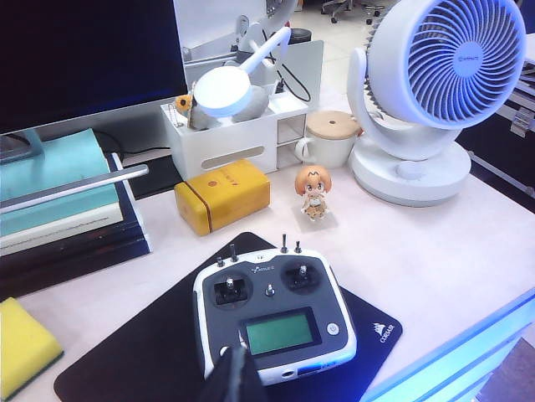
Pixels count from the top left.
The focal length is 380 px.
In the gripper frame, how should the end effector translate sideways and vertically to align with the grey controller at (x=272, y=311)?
right 0.4 cm, down 23.8 cm
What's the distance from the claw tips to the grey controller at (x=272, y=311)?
about 34.7 cm
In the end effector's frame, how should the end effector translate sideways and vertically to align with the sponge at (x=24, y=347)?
left 26.9 cm, down 26.4 cm
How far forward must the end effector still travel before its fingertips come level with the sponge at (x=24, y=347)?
about 22.2 cm
